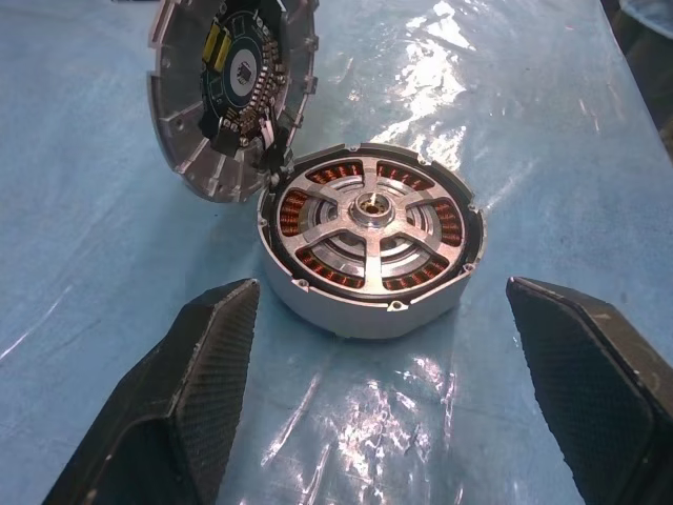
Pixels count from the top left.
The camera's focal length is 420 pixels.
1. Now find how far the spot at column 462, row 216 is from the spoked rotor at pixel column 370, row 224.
Just about 1.7 inches.
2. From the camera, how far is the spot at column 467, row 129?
Around 10.7 inches.
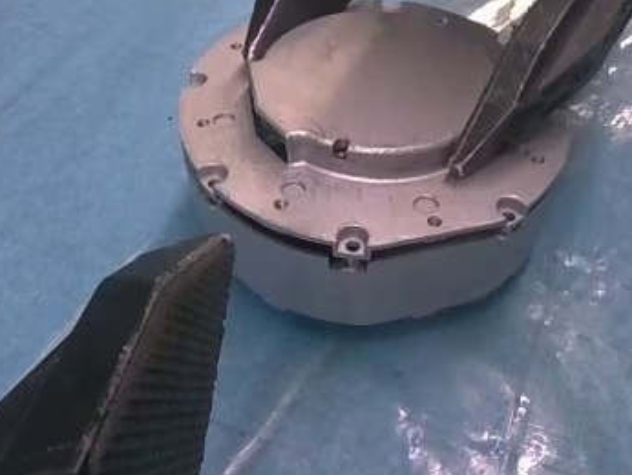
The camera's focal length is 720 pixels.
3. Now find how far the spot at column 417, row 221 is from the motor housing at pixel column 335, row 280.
Just about 0.9 inches.
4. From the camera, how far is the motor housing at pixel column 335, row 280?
Around 6.1 inches.
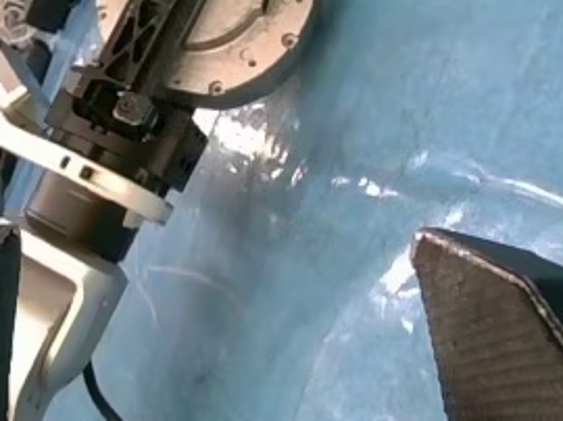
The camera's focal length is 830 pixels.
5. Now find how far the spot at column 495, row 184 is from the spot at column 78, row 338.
Just about 6.5 inches.
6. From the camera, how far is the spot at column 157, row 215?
Around 12.2 inches.
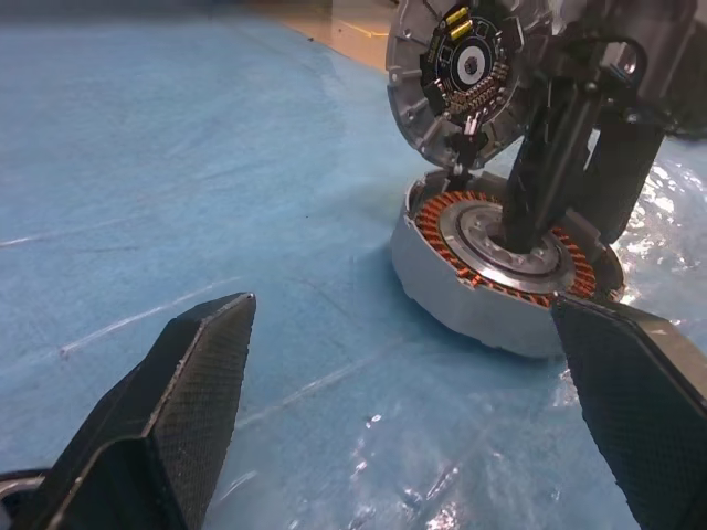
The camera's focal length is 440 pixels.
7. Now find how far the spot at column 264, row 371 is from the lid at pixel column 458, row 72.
Just about 5.6 inches.
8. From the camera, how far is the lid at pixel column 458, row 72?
Around 7.0 inches.
